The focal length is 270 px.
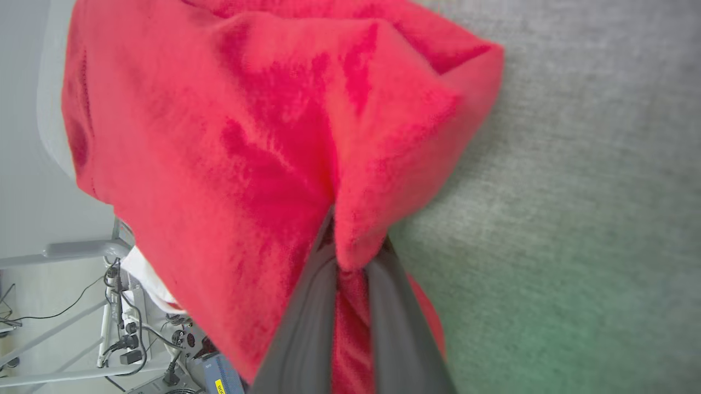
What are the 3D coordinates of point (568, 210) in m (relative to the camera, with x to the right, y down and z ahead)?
(0.062, 0.005, 0.074)

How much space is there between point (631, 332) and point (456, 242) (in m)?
0.052

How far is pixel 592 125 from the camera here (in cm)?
7.0

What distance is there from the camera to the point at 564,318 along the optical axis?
0.077 meters

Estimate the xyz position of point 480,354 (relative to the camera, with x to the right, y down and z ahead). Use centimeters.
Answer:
(4.5, 5.6, 9.0)

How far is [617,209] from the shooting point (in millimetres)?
69

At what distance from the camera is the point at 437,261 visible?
0.094 metres

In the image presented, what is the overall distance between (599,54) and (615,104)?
14mm

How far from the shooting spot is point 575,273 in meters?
0.075

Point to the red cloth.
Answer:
(246,137)

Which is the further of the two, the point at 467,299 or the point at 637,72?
the point at 467,299

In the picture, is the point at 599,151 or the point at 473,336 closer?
the point at 599,151

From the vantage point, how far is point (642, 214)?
66 millimetres

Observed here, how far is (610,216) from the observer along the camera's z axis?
0.070m

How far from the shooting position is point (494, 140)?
82 millimetres
